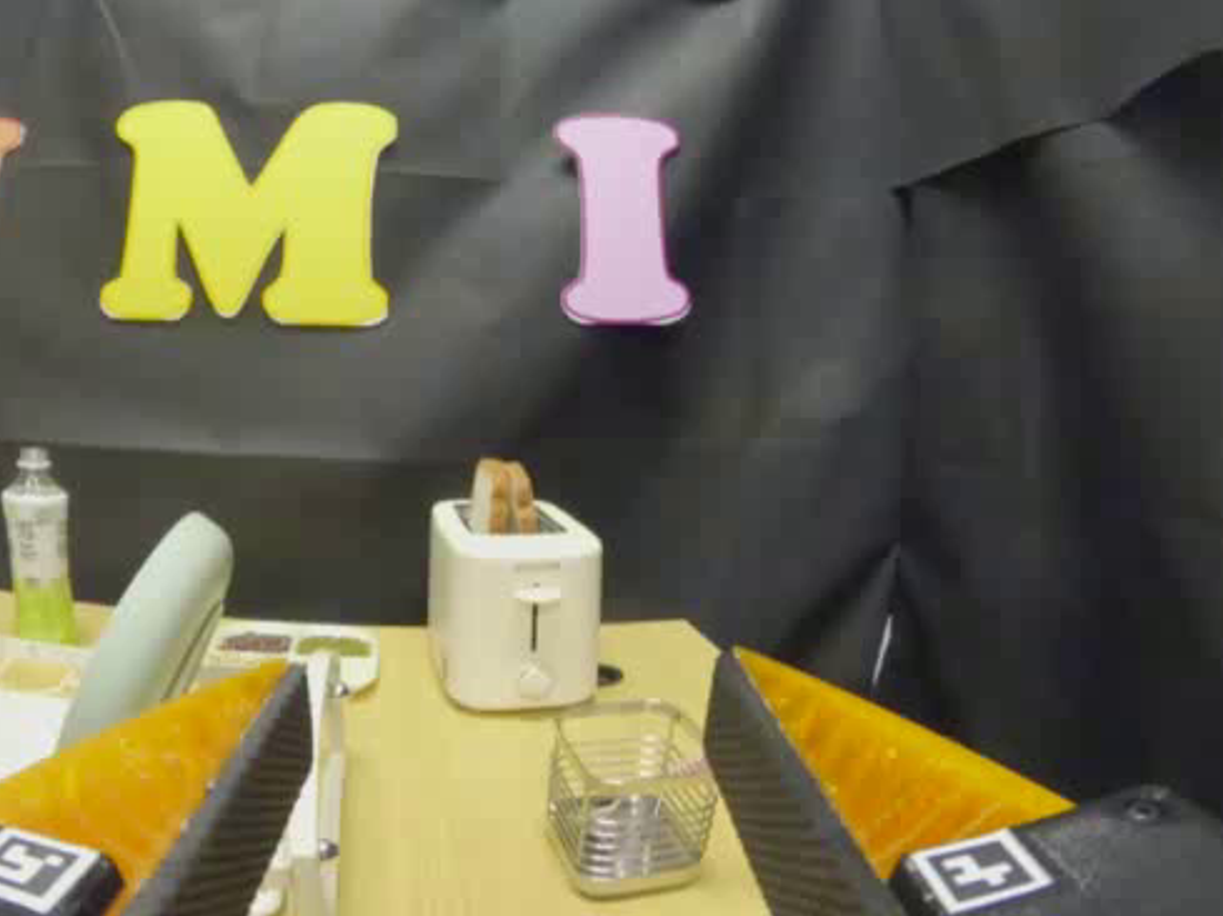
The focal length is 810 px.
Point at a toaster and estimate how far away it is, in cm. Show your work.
Pixel: (513, 599)
Edges: (428, 605), (598, 605)
Size in pixels = 598 - 428 = 170 px
Actual size ≈ 13.3 cm
Depth = focal length * actual size / size in pixels = 810 * 13.3 / 170 = 63.4 cm
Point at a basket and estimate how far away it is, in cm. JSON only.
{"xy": [629, 797], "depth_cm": 33.3}
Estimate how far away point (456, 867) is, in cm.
35.2
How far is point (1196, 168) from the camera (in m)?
0.514
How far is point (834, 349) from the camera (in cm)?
100.2
